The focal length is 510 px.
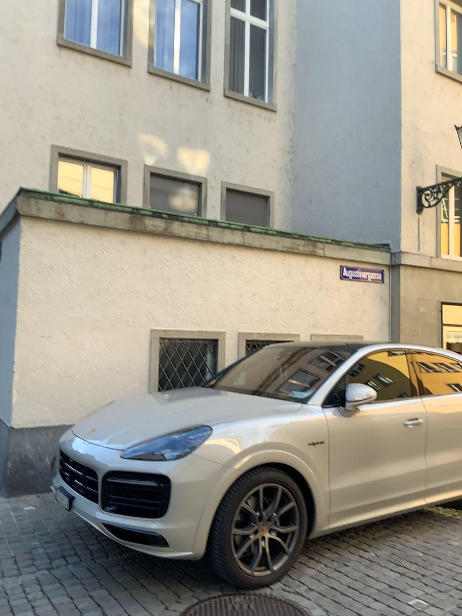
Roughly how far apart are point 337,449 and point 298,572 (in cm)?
86

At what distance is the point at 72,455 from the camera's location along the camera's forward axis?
3.60 meters

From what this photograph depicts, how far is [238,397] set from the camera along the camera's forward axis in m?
3.98

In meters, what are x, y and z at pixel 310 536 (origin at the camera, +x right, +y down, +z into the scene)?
(0.56, 1.65, 3.60)

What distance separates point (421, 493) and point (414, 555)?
568 millimetres

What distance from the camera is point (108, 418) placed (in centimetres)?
389

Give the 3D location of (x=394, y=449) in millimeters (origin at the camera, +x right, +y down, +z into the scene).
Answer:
(1304, 1178, 4055)

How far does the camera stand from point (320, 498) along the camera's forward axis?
3.63 m

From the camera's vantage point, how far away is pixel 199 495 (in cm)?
308

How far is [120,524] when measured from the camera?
10.2ft

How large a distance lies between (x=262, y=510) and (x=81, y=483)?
1.24 metres

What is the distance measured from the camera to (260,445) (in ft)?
11.0

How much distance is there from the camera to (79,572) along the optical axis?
354 cm

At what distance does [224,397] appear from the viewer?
3979mm

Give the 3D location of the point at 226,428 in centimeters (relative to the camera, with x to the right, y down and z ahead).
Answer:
(-3, 85, 341)
